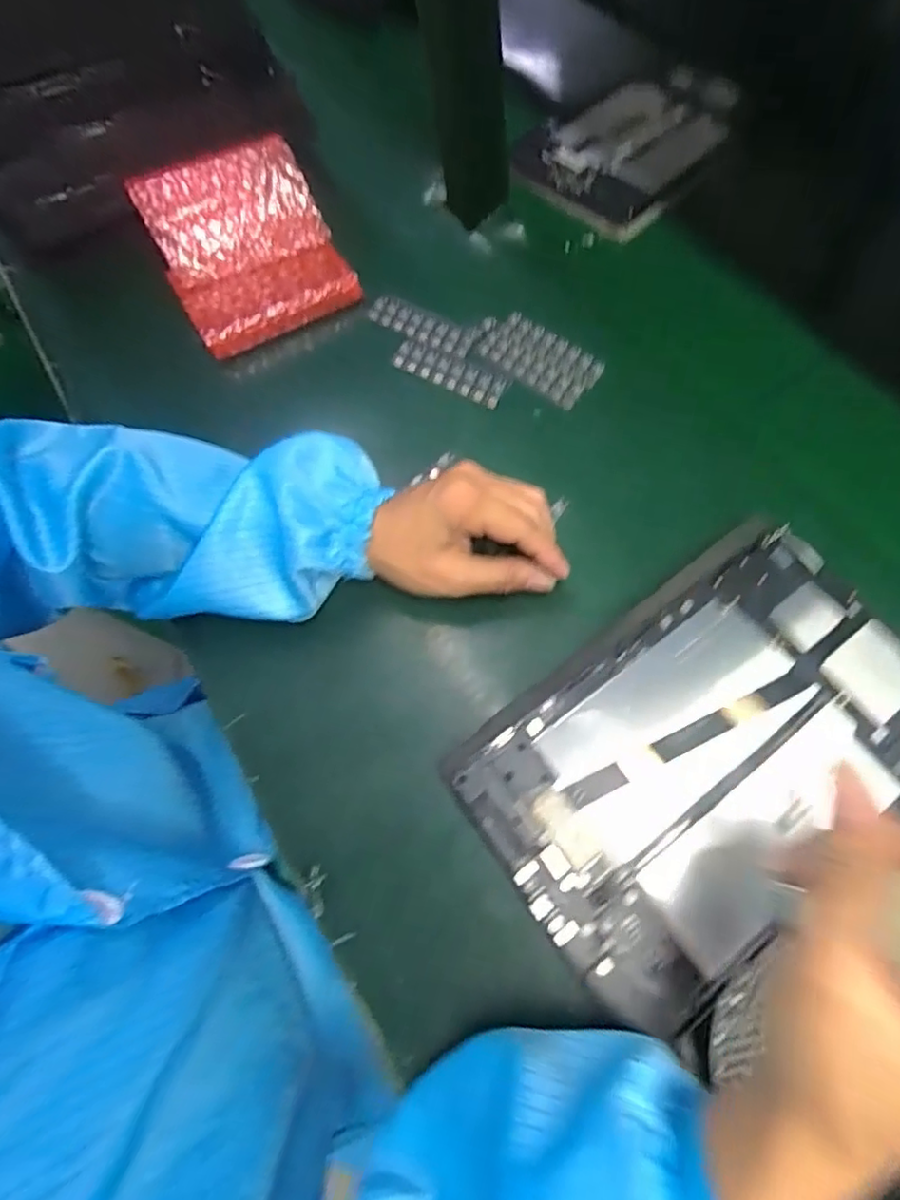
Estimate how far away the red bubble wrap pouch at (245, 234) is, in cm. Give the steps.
Opposite edges: (204, 155), (288, 334)
True size ≈ 15.4 cm
Size in the image = √((288 - 204)² + (334 - 155)²) = 198 px
Focal length ≈ 600 px
Depth = focal length × true size / size in the image = 600 × 15.4 / 198 = 46.7 cm
